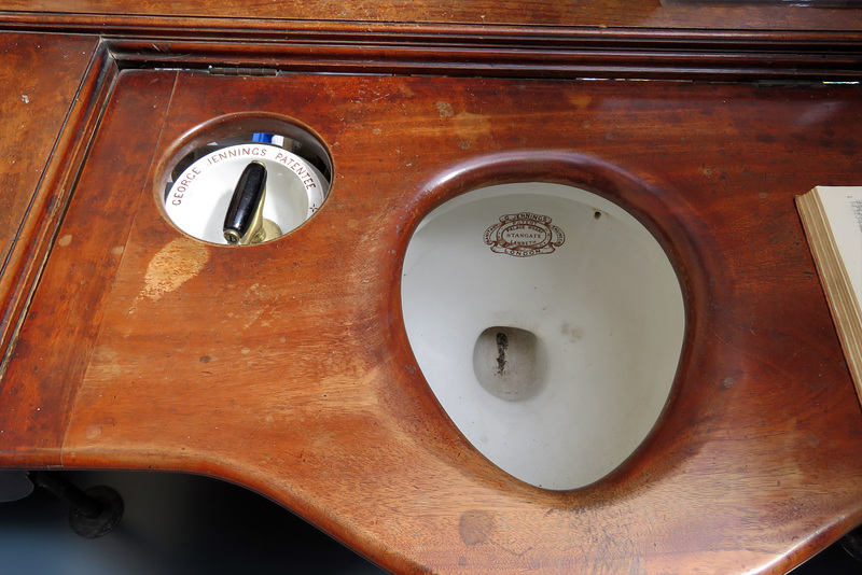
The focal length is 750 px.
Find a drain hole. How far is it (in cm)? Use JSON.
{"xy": [509, 363], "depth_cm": 77.5}
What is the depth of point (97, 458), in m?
0.46
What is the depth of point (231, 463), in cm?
45.5
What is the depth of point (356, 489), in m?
0.45
